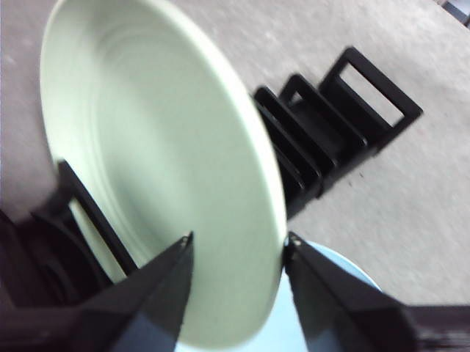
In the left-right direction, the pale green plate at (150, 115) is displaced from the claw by 5.5 centimeters left.
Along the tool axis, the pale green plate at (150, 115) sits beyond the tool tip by 9.0 centimeters.
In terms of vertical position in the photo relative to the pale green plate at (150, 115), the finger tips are further down.
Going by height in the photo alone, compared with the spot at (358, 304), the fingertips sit higher.
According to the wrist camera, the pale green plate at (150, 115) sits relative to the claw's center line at 3.5 centimeters up.
